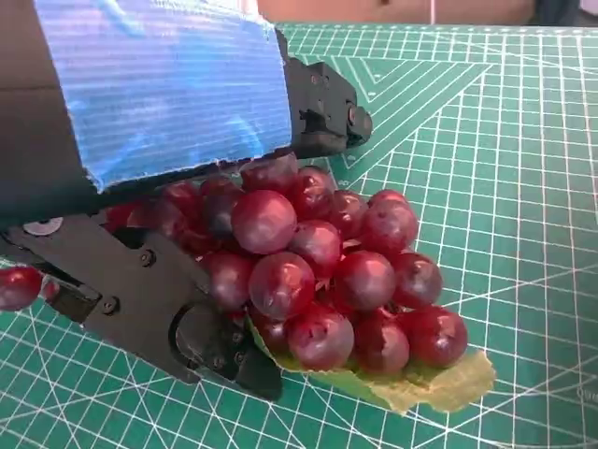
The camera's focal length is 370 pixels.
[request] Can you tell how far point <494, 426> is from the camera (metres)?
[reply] About 0.137 m.
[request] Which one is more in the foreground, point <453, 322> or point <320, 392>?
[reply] It looks like point <453, 322> is nearer.
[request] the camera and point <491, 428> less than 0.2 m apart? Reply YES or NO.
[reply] YES
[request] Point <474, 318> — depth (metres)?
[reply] It's 0.159 m away.
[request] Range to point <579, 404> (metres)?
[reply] Approximately 0.137 m.
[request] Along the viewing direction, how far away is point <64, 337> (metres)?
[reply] Roughly 0.196 m from the viewpoint.
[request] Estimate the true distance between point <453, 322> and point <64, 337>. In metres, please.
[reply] ~0.195 m
